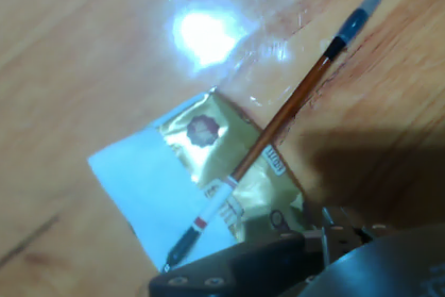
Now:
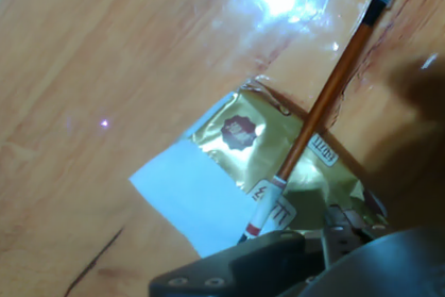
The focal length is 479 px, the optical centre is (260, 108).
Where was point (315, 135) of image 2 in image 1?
[269, 146]
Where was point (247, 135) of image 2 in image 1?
[210, 135]
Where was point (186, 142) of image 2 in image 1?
[152, 131]
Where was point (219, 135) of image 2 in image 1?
[184, 130]
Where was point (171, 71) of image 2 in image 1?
[140, 68]
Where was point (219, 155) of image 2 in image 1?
[180, 149]
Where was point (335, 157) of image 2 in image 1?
[283, 168]
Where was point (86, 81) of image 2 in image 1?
[53, 61]
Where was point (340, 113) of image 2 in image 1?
[289, 133]
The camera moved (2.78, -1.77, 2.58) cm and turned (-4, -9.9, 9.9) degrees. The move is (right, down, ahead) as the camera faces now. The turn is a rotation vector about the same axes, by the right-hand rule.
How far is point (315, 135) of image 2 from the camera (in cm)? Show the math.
In image 1: (269, 146)
Lens distortion: small
With the camera's turn undone = (269, 146) rotated by (4, 9.9, -9.9) degrees = (356, 104)
Parallax in x = 356 - 315 = 41 px
Pixels from centre = 356 - 260 = 96 px
Depth = (focal length * move right - pixels from centre * move ahead) / parallax = (479 * 2.78 - 96 * 2.58) / 41 = (1331.62 - 247.68) / 41 = 1083.94 / 41 = 26.4 cm
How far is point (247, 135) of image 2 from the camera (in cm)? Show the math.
In image 1: (210, 135)
Lens distortion: small
With the camera's turn undone = (210, 135) rotated by (4, 9.9, -9.9) degrees = (295, 103)
Parallax in x = 295 - 247 = 48 px
Pixels from centre = 295 - 260 = 35 px
Depth = (focal length * move right - pixels from centre * move ahead) / parallax = (479 * 2.78 - 35 * 2.58) / 48 = (1331.62 - 90.3) / 48 = 1241.32 / 48 = 25.9 cm
